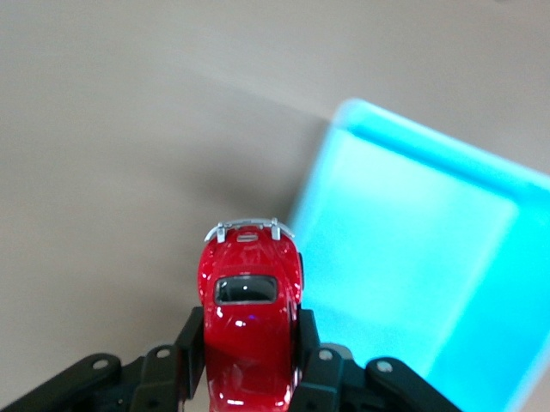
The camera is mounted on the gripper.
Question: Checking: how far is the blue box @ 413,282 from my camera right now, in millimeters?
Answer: 368

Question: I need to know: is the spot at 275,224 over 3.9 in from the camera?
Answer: Yes

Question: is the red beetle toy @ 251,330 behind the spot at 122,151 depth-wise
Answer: No

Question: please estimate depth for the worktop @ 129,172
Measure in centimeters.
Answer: 33.2

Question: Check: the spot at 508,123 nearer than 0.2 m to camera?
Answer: No

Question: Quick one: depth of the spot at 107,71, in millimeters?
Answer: 311

